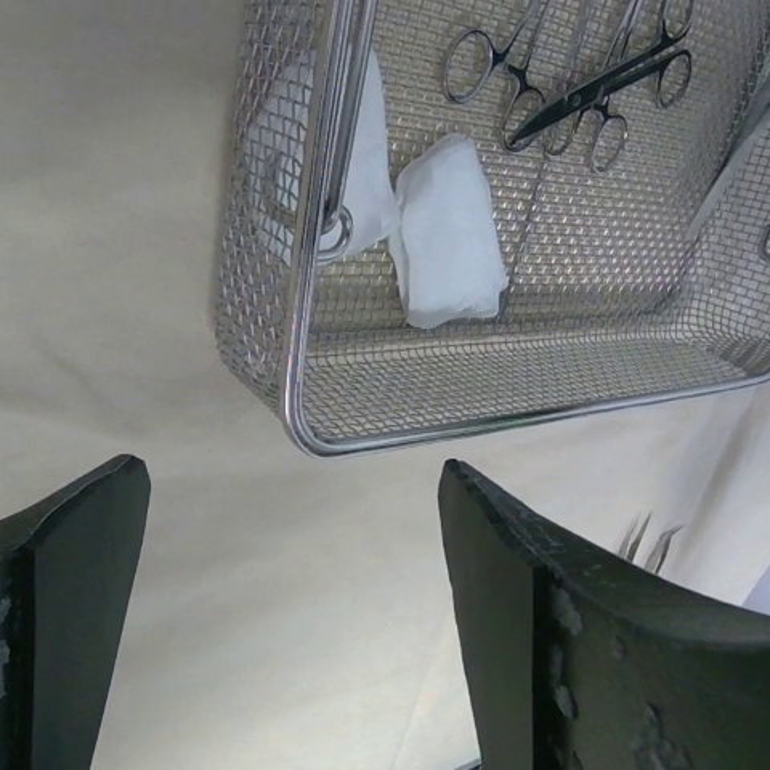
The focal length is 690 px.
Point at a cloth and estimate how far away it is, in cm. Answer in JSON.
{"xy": [446, 241], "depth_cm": 28.7}
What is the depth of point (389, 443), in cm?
23.8
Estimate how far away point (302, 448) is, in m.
0.220
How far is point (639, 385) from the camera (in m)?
0.355
